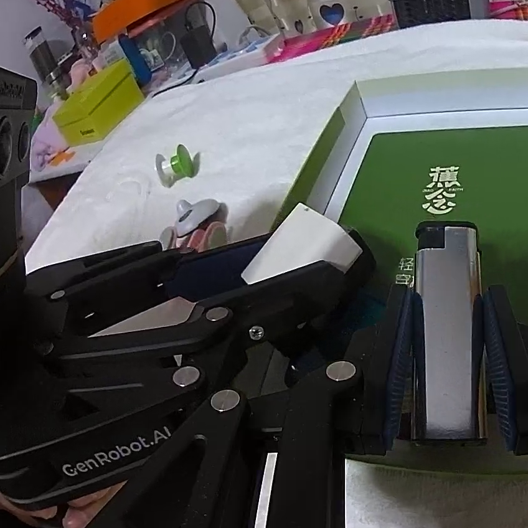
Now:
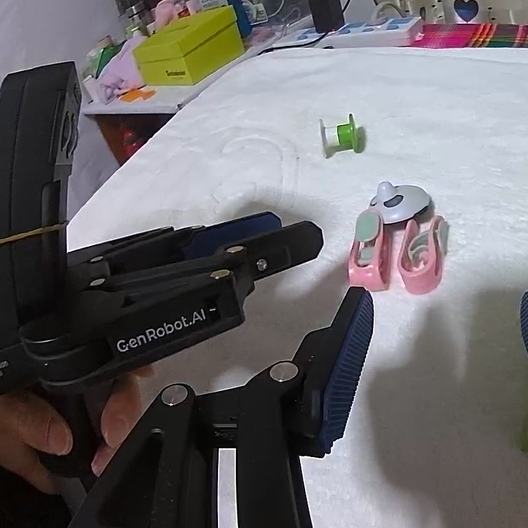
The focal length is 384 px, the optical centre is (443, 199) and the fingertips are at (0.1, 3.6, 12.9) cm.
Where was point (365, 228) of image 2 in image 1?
[163, 243]
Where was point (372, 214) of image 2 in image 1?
[168, 230]
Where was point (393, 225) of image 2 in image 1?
[183, 237]
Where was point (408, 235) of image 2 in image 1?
[191, 244]
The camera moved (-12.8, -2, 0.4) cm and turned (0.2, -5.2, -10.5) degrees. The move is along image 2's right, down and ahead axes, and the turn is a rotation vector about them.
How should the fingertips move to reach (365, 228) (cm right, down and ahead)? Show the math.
Same point in image 1: (163, 243)
Lens distortion: too large to triangulate
Depth by eye ~ 22.3 cm
Right of the camera = (x - centre x) * depth / focal length = (365 - 443) * 22.3 / 384 = -4.5 cm
Down from the camera = (y - centre y) * depth / focal length = (228 - 199) * 22.3 / 384 = 1.7 cm
From the fingertips = (right, down, depth) - fingertips = (-4.5, 1.7, 22.3) - (0.1, 3.6, 12.9) = (-4.6, -1.9, 9.4) cm
Between the fingers? no
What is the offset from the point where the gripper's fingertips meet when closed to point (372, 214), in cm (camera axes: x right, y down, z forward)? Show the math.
Same point in image 1: (168, 230)
Lens distortion: too large to triangulate
Depth by eye ~ 23.0 cm
Right of the camera = (x - centre x) * depth / focal length = (372 - 443) * 23.0 / 384 = -4.3 cm
Down from the camera = (y - centre y) * depth / focal length = (214 - 199) * 23.0 / 384 = 0.9 cm
From the fingertips = (right, down, depth) - fingertips = (-4.3, 0.9, 23.0) - (0.1, 3.6, 12.9) = (-4.4, -2.7, 10.1) cm
Between the fingers? no
